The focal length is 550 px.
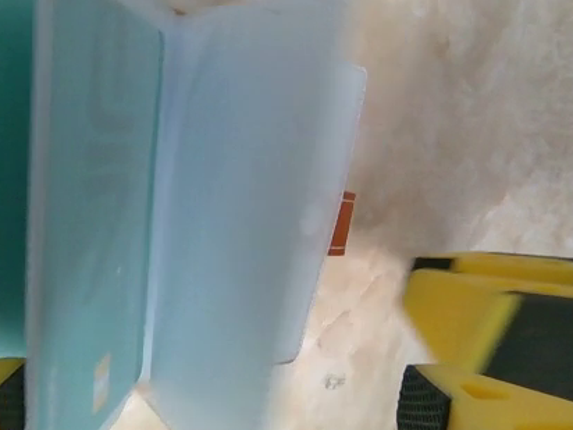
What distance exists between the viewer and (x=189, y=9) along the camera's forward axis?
0.144m

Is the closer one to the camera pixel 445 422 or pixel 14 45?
pixel 445 422

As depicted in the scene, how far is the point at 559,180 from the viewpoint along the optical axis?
41.1 cm

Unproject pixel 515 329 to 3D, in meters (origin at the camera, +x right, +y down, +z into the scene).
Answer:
(0.064, 0.032, 0.164)

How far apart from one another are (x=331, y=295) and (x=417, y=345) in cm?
8.9

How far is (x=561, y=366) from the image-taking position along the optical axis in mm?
161

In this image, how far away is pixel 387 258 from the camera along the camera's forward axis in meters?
0.250

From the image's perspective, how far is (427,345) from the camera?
18.2 cm

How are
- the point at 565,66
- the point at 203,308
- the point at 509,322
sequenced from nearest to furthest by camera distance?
the point at 203,308 < the point at 509,322 < the point at 565,66

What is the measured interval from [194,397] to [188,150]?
0.066 metres

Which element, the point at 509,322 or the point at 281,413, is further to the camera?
the point at 281,413

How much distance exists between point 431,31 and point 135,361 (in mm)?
184

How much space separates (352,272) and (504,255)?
59 millimetres

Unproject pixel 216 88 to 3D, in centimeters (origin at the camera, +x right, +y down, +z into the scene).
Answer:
(-1.8, -3.2, 13.6)

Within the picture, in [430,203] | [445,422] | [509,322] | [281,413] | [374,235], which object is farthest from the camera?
[430,203]

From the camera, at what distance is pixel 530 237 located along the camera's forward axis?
38.8cm

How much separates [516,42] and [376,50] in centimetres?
13.7

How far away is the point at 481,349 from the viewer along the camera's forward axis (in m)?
0.167

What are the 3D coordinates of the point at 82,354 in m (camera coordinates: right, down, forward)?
(-0.041, 0.028, 0.106)

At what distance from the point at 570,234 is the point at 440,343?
32.9 cm

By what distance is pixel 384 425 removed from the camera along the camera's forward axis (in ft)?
0.915

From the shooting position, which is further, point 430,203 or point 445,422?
point 430,203

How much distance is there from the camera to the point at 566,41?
1.213 feet
